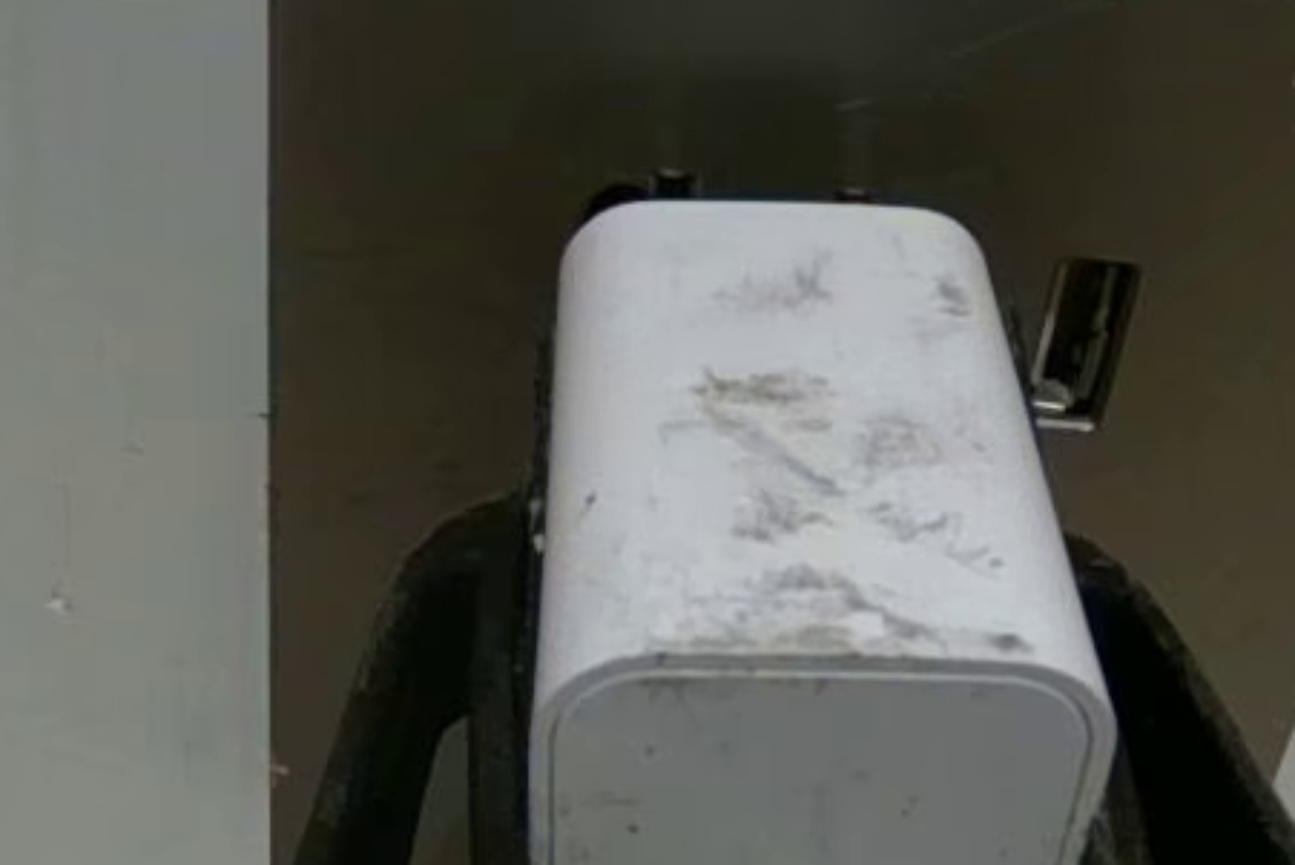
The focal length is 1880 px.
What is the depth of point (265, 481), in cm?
15.8
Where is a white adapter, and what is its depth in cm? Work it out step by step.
Position in the image: (814, 717)
Endpoints: (532, 739), (1112, 739)
Span in pixels = 1112 - 532 = 580 px
Physical span: about 3.0 cm
Depth = focal length * physical span / span in pixels = 1880 * 3.0 / 580 = 9.7 cm
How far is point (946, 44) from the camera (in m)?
0.129
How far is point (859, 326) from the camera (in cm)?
11.1
